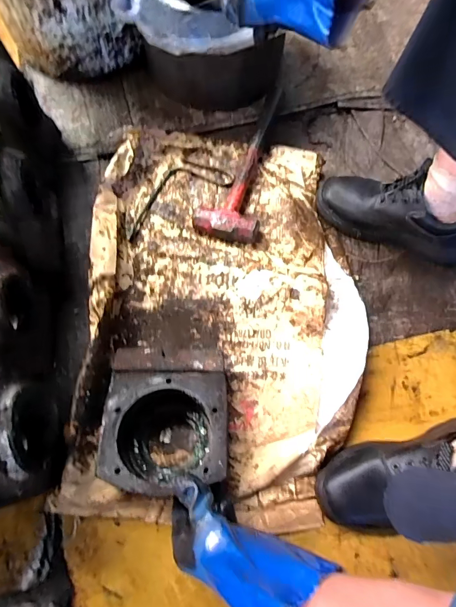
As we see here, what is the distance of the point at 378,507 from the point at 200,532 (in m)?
0.249

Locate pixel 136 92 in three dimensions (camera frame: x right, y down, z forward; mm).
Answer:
(-177, -406, 743)

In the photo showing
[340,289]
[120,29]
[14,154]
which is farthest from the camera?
[120,29]

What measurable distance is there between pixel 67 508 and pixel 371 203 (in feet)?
2.099

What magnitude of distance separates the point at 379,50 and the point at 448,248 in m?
0.471

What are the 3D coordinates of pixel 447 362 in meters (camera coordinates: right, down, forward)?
(0.347, 0.095, 0.566)

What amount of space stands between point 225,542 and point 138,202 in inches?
21.42

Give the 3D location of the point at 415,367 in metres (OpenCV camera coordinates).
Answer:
(0.296, 0.102, 0.564)

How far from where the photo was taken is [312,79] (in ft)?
2.507

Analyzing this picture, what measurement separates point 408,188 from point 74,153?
591 mm

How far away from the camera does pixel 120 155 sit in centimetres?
64.8

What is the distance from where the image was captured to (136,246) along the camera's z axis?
640mm

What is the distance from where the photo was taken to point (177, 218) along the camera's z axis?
2.163ft

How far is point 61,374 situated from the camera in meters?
0.558

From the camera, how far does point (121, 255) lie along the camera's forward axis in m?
0.628

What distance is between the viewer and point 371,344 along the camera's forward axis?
1.885 ft

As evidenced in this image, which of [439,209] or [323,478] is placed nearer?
[323,478]

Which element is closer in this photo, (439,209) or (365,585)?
(365,585)

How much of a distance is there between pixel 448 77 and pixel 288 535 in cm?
61.5

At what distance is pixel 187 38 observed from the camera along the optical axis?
60.3 centimetres

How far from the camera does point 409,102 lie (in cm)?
48.7

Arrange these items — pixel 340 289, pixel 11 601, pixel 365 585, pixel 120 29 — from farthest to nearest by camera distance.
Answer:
pixel 120 29, pixel 340 289, pixel 11 601, pixel 365 585
